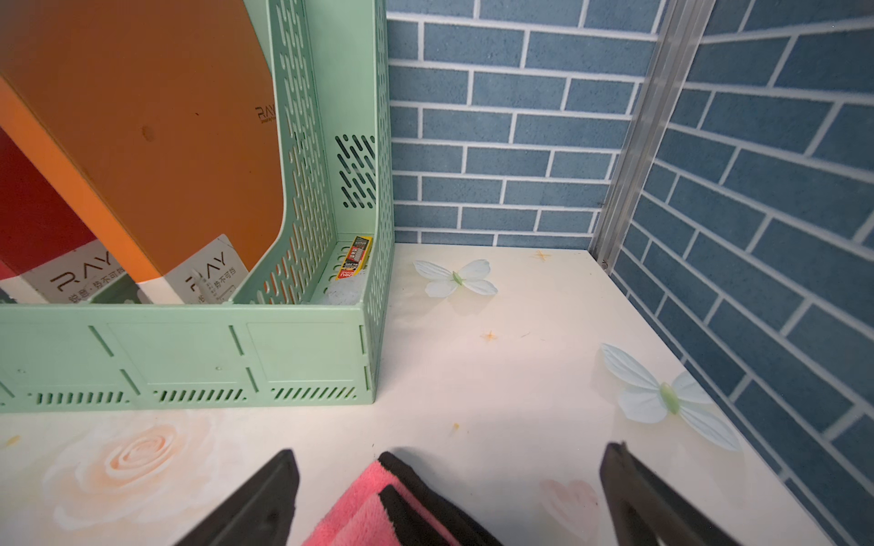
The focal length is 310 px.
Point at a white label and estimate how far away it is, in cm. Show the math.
Position in the image: (205, 279)
Endpoints: (180, 298), (239, 257)
Apparent size = √((239 - 180)² + (298 - 257)²) = 72 px
Physical size ≈ 5.4 cm
Depth = focal length · physical size / apparent size = 310 · 5.4 / 72 = 23.2 cm
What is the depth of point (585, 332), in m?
0.33
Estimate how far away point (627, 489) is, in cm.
8.0
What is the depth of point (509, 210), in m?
0.47
